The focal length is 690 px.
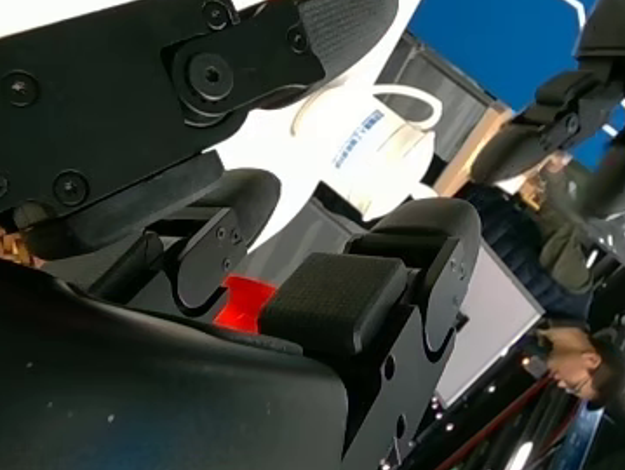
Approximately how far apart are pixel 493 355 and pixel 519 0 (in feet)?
2.825

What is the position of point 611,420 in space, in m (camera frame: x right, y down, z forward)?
(1.974, 1.222, 4.471)

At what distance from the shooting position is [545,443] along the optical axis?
4594 mm

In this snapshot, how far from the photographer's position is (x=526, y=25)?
3.625 ft

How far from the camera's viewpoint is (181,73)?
0.266ft

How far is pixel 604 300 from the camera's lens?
5226 millimetres

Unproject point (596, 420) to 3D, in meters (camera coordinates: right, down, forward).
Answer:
(1.880, 1.227, 4.501)

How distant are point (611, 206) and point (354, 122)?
0.276m

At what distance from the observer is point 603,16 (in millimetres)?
336

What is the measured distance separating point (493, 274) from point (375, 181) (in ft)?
3.707

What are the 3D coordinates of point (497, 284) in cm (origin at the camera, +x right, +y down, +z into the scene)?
(43.0, 11.5, 158.6)

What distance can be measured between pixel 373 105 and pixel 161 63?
474mm

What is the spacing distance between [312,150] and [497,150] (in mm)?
239

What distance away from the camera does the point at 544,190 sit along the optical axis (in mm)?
1489

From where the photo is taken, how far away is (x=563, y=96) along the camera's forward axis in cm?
33.3

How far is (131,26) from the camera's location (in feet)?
0.255

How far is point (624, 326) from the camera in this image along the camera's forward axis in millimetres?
4916

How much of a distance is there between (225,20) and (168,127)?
16 millimetres
